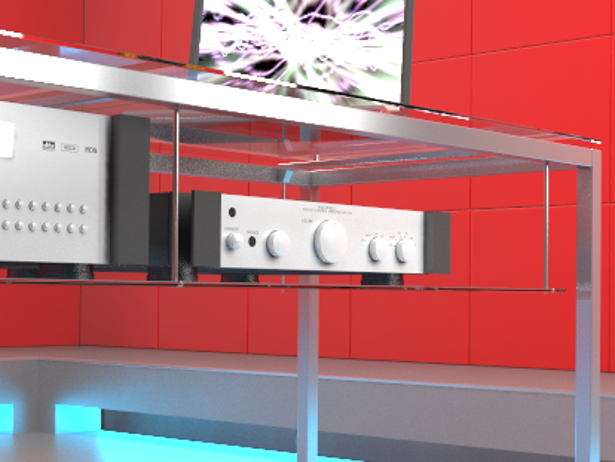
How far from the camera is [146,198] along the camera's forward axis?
127 centimetres

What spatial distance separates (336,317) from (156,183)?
42.8 inches

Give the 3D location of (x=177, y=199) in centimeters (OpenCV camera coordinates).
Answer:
(-13, -3, 129)

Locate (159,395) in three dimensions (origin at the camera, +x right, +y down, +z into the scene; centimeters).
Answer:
(-45, 51, 402)

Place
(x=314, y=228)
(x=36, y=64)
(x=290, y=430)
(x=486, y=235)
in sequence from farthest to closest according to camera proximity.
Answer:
(x=486, y=235) > (x=290, y=430) > (x=314, y=228) > (x=36, y=64)

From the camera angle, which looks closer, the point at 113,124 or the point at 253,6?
the point at 113,124

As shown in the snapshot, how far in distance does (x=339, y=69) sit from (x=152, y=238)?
0.66 m

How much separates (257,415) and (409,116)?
88.9 inches

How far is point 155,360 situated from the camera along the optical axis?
14.3 feet

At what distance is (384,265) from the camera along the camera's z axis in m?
1.56

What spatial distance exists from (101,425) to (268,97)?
131 inches

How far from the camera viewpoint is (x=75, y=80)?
3.84ft

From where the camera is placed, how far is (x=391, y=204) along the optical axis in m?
4.47

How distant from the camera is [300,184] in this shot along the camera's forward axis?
7.13 feet

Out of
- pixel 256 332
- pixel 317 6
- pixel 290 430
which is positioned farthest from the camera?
pixel 256 332

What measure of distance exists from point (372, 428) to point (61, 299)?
2379mm

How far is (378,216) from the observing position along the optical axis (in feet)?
5.10

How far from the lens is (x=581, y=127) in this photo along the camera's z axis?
3.99 metres

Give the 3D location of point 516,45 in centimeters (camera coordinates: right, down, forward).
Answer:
(65, -58, 416)

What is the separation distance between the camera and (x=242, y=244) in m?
1.37

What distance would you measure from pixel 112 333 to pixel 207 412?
163cm

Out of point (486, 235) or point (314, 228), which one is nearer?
point (314, 228)
